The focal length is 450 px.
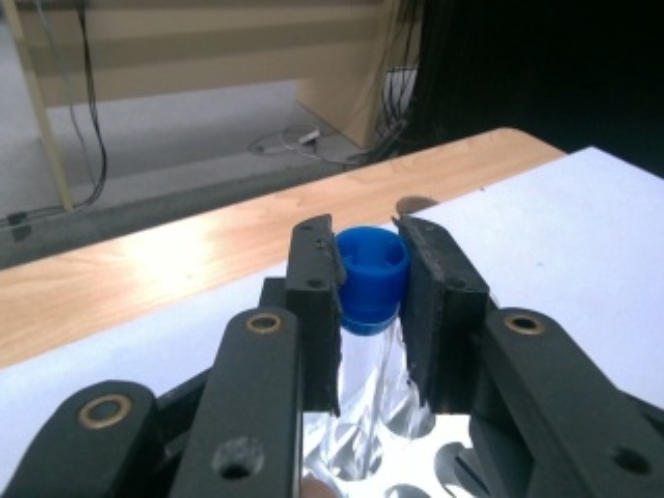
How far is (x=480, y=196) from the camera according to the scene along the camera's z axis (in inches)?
15.85

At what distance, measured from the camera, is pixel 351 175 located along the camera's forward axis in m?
0.447

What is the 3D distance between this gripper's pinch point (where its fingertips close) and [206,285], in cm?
21.8

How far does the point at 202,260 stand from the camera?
0.326m

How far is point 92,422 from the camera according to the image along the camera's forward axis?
0.055 metres

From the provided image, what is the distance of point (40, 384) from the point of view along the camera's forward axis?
0.715 ft

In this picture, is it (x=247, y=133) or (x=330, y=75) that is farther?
(x=247, y=133)

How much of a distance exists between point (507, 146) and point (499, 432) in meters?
0.518

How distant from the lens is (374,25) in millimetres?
1646

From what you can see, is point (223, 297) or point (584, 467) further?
point (223, 297)

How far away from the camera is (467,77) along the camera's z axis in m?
1.338

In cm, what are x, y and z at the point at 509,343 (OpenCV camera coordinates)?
(2.7, 1.4, 6.9)

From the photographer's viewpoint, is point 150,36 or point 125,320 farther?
point 150,36

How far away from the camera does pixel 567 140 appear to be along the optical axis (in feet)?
3.900

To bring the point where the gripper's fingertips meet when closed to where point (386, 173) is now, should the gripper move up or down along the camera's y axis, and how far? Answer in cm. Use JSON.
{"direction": "up", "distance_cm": 7.9}

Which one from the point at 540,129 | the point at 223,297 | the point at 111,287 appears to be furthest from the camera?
the point at 540,129

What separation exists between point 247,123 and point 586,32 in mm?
1370

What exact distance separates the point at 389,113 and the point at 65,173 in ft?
3.955

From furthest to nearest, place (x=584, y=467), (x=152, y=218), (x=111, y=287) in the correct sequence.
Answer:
1. (x=152, y=218)
2. (x=111, y=287)
3. (x=584, y=467)

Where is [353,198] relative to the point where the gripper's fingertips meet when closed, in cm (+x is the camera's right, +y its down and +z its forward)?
(1.3, -4.9, 30.3)

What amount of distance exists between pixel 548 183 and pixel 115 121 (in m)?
1.953

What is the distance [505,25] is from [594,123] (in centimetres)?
36.9

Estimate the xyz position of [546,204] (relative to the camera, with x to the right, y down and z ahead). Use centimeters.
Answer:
(19.0, -4.0, 40.4)

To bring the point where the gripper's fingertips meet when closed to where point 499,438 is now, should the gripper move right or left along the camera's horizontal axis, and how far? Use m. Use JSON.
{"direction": "right", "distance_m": 0.020}

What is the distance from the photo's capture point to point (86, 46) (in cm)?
117.8

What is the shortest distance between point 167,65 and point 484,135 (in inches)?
44.09

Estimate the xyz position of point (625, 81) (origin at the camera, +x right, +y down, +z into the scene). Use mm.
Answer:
(672, -383, 1043)
